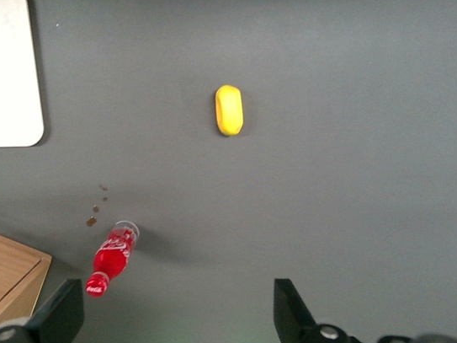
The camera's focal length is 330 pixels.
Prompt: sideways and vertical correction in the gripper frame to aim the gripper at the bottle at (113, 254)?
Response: left by 12.1cm, then down by 11.7cm

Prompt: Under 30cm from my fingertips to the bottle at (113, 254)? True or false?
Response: false

